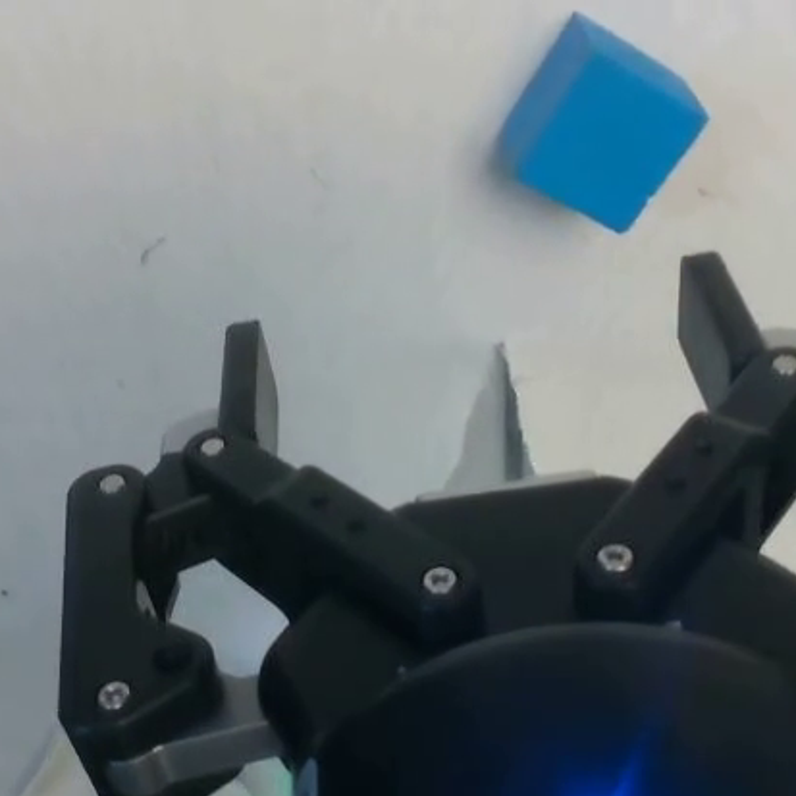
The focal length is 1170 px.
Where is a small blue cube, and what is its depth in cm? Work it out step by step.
Position in the image: (606, 120)
Opposite edges: (557, 200), (647, 56)
Apparent span = √((647 − 557)² + (200 − 56)²) = 170 px
Real span ≈ 5.9 cm
Depth = focal length × real span / apparent span = 1170 × 5.9 / 170 = 40.6 cm
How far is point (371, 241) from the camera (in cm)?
48.7
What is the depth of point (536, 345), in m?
0.512
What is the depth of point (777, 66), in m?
0.441
